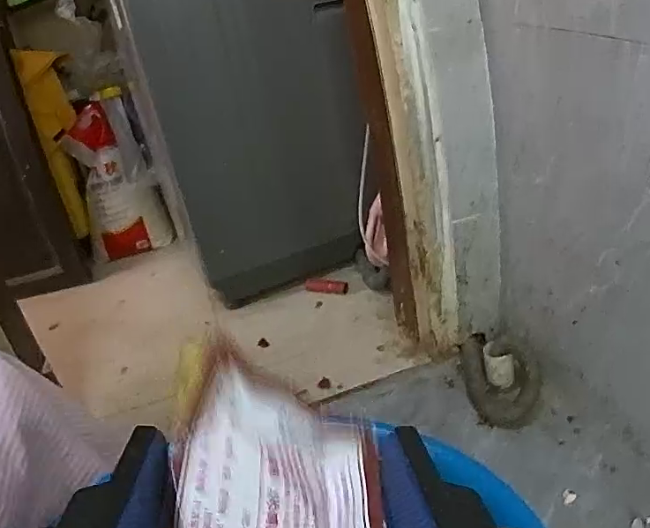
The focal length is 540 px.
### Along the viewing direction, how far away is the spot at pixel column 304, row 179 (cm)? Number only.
114.3

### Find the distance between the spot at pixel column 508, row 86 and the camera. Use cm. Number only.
70.6

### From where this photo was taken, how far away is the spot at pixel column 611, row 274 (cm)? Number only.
61.5

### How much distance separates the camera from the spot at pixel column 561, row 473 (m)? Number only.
0.689

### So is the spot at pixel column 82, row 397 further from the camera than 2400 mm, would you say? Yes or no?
No

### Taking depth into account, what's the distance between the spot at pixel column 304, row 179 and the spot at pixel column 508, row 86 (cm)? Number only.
53.7

